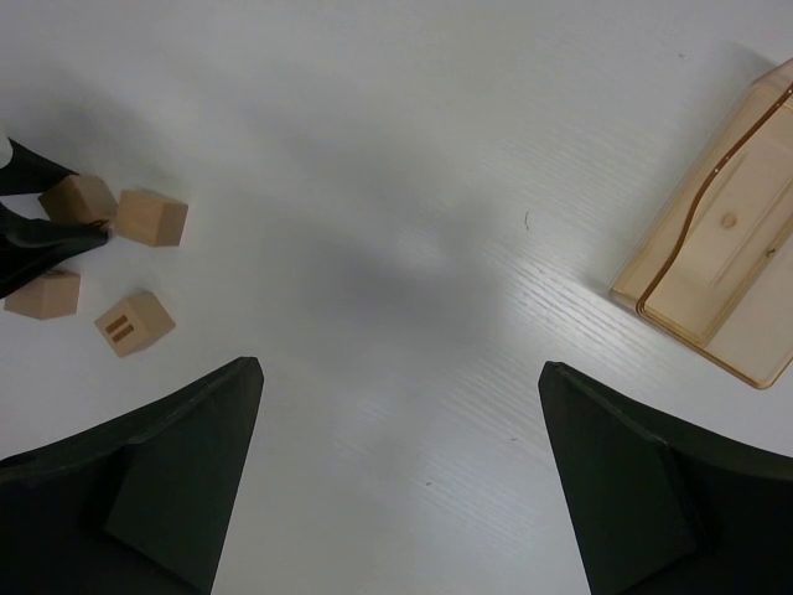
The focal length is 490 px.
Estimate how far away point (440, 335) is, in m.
0.324
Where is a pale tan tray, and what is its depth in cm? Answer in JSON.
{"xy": [709, 275], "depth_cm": 30.0}
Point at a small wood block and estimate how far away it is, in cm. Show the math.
Location: (150, 220)
Edge pixels: (144, 243), (156, 193)
Size in pixels = √((156 - 144)² + (243 - 193)²) = 51 px
True size ≈ 3.2 cm
Depth = focal length × true size / size in pixels = 490 × 3.2 / 51 = 30.7 cm
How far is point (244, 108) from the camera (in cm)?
31.9
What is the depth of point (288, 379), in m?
0.341
